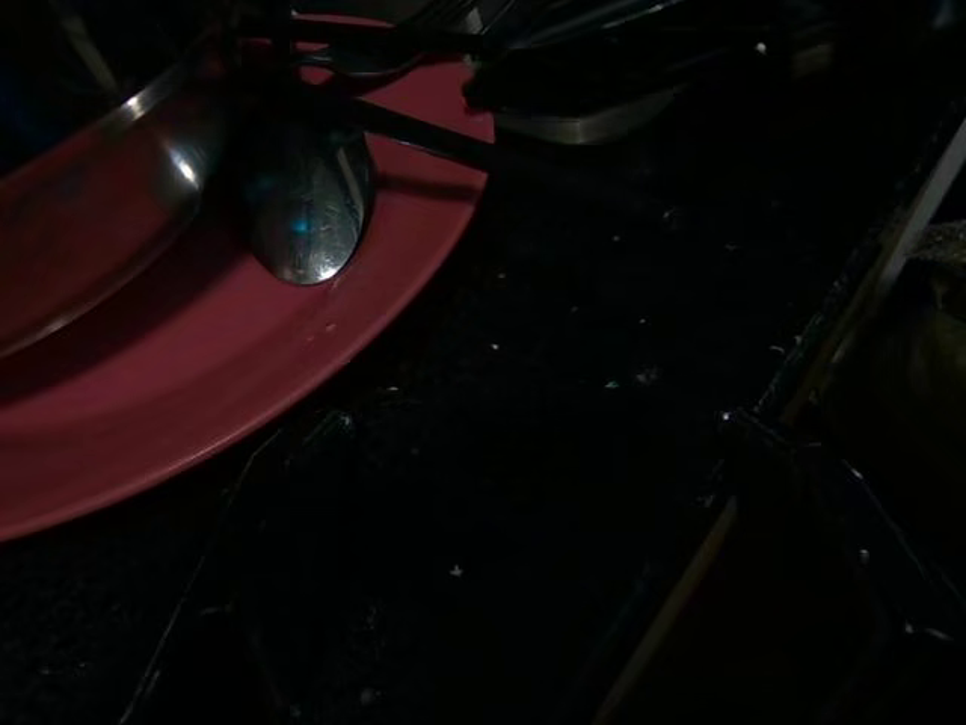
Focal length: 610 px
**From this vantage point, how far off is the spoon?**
6.4 inches

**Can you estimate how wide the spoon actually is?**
1.5 inches

